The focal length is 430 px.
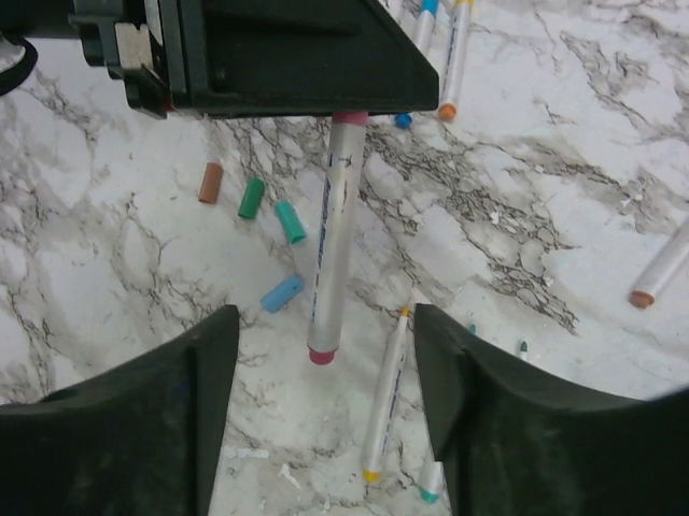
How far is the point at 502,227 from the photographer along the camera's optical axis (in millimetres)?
291

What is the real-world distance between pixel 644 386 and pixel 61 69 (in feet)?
1.687

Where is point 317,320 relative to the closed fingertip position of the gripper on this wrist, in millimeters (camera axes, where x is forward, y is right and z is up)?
(21, -5, -6)

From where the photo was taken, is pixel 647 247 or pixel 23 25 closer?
pixel 23 25

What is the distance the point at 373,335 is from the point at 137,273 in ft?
0.610

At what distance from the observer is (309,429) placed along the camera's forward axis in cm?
28.4

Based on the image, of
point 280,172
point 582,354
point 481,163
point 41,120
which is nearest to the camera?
point 582,354

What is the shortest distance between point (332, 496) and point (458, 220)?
0.202 meters

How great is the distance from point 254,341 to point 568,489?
26.2 cm

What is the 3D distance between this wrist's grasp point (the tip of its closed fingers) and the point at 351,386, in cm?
15.2

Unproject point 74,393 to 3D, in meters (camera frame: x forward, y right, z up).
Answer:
(0.076, -0.049, -0.024)

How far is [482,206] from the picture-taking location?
0.296 meters

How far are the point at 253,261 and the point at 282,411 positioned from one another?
107mm

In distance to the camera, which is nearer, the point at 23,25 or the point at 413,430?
the point at 23,25

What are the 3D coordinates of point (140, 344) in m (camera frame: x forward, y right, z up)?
(0.311, -0.152, -0.063)

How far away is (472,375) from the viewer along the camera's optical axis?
88 mm

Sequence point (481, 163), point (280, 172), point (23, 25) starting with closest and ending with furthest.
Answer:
1. point (23, 25)
2. point (481, 163)
3. point (280, 172)

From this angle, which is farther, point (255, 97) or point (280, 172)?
point (280, 172)

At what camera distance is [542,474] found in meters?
0.061

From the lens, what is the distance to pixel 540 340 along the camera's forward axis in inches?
10.79

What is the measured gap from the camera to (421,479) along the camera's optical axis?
26.6cm

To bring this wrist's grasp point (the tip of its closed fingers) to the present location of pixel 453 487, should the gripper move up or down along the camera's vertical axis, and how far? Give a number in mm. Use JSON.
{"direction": "down", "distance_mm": 37}

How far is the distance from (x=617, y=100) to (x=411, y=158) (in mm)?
150

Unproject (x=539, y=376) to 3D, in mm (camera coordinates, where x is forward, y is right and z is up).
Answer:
(85, 39, -23)

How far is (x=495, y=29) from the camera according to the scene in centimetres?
32.0

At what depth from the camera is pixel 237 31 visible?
0.118m

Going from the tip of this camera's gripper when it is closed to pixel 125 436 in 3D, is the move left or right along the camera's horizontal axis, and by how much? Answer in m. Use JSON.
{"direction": "left", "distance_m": 0.029}
